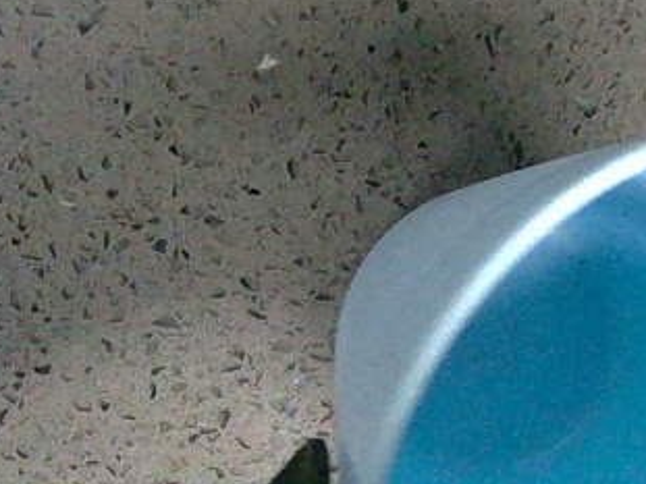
Q1. how far is the point at <28, 9> from the point at <177, 239> in real life
A: 46 mm
B: 71 mm
C: 110 mm
A1. A

Q2. distance camera the point at <431, 127>
A: 151 mm
B: 79 mm
C: 289 mm
A2. A

Q3. distance from camera to the point at <312, 275>?
A: 151 mm
B: 76 mm
A3. A

Q4. Need depth of the point at <341, 160> from the camera.
A: 79 mm
B: 41 mm
C: 151 mm
D: 290 mm
A4. C

Q5. How far away does the point at <177, 239> sit from the point where this was shot?
A: 248 mm
B: 150 mm
A5. B

Q6. What depth does the camera see the point at <561, 331> at?
A: 85 mm
B: 490 mm
C: 152 mm
D: 273 mm
A6. C

Q7. Depth reading at the point at <28, 9>?
A: 71 mm
B: 149 mm
C: 33 mm
A7. B

